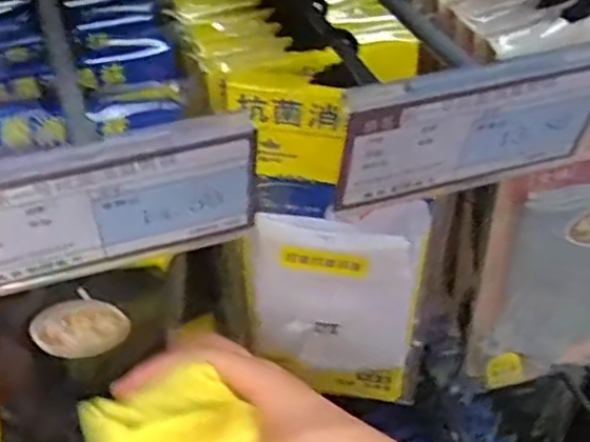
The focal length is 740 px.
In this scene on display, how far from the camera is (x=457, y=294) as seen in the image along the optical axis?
463 millimetres

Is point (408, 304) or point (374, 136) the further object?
point (408, 304)

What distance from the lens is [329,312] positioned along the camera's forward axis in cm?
40.7

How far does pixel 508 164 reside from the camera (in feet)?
0.727

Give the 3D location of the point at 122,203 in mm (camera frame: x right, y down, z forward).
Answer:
(-43, -4, 181)

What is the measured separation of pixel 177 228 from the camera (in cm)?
19.6

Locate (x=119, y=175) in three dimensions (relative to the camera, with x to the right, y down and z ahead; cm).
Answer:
(-4.2, -1.1, 17.3)

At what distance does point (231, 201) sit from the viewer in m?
0.194

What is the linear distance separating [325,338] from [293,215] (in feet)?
0.299

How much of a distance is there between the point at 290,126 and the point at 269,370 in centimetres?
12.4

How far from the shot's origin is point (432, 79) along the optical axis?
0.621ft

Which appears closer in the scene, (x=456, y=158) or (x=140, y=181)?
(x=140, y=181)

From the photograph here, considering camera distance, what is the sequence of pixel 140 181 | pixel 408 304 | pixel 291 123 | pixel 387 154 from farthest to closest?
pixel 408 304, pixel 291 123, pixel 387 154, pixel 140 181

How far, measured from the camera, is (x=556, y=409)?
2.194 ft

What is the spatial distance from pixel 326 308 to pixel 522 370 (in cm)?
12.1

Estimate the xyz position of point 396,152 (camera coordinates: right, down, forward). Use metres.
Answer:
(0.027, -0.019, 0.199)

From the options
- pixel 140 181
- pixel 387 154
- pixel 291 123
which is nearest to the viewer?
pixel 140 181

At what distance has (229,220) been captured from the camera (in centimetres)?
20.0

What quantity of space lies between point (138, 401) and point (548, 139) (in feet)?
0.726

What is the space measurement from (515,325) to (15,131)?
27.6 cm

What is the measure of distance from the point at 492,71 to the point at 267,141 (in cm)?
15.3

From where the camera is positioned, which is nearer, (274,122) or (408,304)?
(274,122)

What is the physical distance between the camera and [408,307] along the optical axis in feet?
1.297
